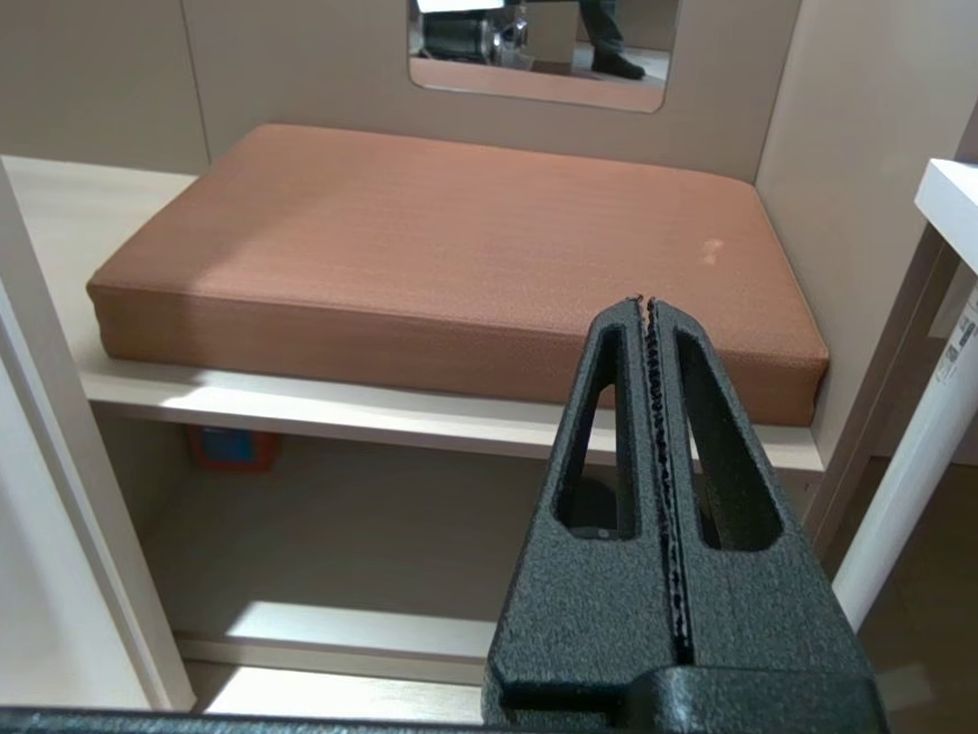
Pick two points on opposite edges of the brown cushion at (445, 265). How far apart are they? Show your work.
Physical size ≈ 66.8 cm
Edges: (134, 234), (806, 303)
Size in the image = √((806 − 134)² + (303 − 234)²) = 676 px
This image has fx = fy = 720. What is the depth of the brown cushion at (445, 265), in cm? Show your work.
Depth = focal length × physical size ÷ size in the image = 720 × 66.8 ÷ 676 = 71.1 cm
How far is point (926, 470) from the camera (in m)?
0.565
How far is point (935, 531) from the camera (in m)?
1.190
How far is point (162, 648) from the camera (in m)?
0.762
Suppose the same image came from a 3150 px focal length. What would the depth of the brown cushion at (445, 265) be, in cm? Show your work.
Depth = focal length × physical size ÷ size in the image = 3150 × 66.8 ÷ 676 = 311.3 cm
